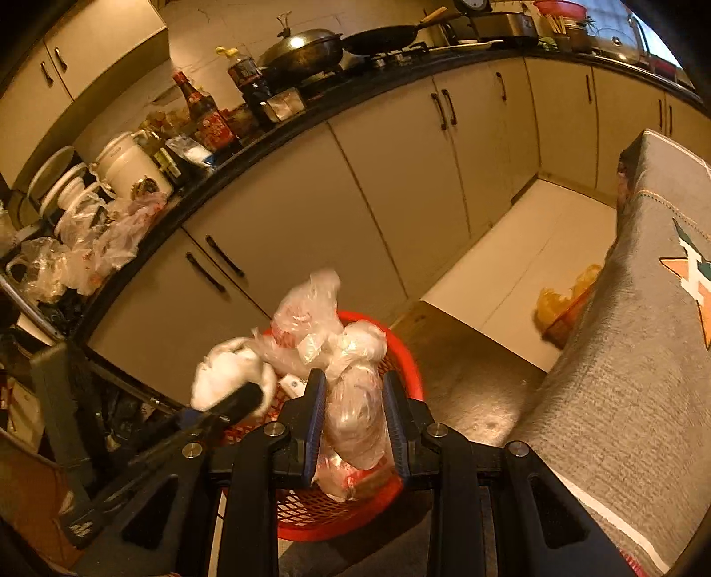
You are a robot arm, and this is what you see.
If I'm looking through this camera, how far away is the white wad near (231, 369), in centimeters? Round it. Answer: Approximately 18cm
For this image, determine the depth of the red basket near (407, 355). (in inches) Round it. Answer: Approximately 8in
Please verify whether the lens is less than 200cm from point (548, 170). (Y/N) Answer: Y
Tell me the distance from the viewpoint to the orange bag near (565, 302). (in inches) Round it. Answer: Approximately 25in
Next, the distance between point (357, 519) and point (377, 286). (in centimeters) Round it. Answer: Approximately 77cm
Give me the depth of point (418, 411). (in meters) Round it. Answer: Approximately 0.09m
